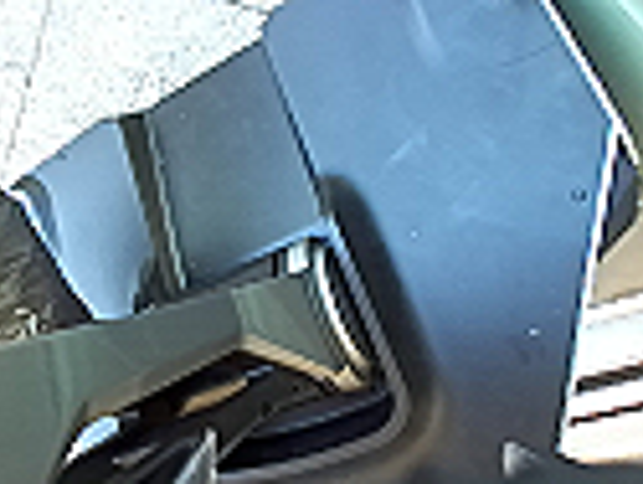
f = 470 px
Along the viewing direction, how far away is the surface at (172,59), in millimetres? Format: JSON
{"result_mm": 813}

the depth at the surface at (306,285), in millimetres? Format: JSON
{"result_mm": 325}

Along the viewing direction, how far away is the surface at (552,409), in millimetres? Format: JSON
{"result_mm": 351}

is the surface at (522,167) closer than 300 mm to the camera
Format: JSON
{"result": false}

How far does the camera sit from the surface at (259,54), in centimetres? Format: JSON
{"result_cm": 49.7}

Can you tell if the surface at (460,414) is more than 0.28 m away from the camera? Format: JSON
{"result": true}

